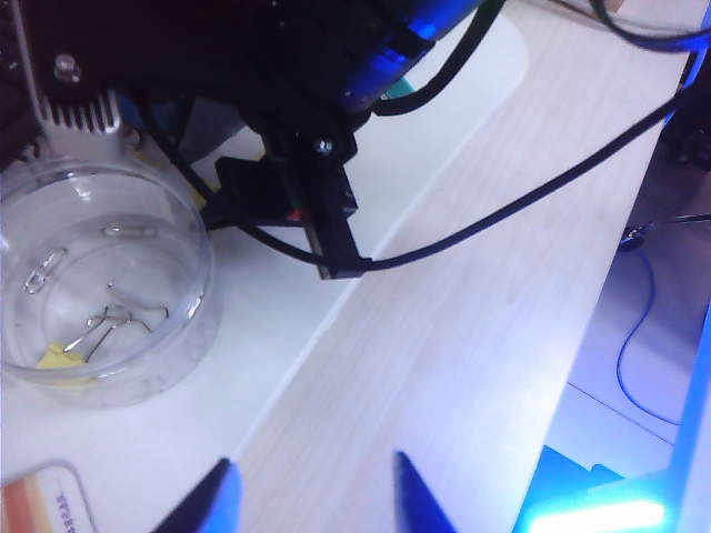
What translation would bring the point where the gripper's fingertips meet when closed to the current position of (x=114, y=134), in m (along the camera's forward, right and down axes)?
(0.059, -0.067, -0.078)

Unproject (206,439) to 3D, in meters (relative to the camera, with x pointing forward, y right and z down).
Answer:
(0.242, -0.076, 0.082)

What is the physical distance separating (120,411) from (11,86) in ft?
0.616

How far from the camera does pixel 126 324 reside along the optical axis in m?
0.255

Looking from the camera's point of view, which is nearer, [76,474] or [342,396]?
[76,474]

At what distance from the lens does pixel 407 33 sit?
16.4 cm

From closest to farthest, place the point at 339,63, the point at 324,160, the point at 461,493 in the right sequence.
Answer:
the point at 339,63, the point at 324,160, the point at 461,493

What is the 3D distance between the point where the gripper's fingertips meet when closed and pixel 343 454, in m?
0.222

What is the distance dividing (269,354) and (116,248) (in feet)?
0.329

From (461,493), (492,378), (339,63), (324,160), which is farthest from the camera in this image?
(492,378)

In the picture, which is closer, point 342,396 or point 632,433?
point 342,396

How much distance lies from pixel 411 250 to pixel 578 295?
129 millimetres

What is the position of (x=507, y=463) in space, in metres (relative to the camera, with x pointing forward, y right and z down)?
(0.319, 0.089, 0.123)

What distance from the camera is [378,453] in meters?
0.308

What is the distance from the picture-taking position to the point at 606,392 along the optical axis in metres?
1.270

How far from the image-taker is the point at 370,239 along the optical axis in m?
0.300

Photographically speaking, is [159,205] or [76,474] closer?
[76,474]

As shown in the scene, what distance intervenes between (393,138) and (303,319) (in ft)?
0.452

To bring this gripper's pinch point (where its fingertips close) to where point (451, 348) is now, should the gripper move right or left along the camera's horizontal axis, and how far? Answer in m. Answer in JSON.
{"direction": "right", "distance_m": 0.068}

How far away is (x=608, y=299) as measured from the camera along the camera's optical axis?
1.380 metres

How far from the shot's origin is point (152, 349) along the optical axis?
0.193m

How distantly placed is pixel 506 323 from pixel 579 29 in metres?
0.323

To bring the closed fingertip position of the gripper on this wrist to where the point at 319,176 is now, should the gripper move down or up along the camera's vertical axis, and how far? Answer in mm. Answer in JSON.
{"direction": "up", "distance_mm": 75}

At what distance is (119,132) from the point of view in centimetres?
15.5

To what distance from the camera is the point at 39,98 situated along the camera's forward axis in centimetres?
14.4

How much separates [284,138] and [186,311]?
0.081 metres

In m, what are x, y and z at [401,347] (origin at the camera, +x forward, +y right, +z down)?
(0.337, 0.024, 0.053)
